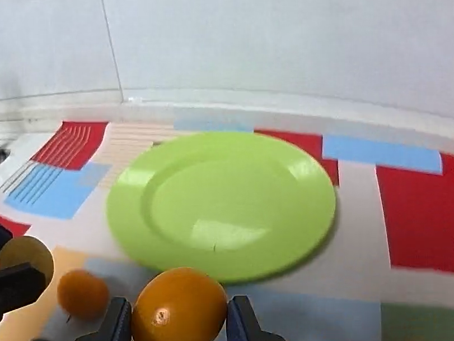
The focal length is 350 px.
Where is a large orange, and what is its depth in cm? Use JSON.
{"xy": [181, 309], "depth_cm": 11.1}
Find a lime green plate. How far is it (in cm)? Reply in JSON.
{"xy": [234, 205], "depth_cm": 32.6}
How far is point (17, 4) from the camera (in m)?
0.401
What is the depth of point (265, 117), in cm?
40.0
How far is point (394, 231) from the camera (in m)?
0.278
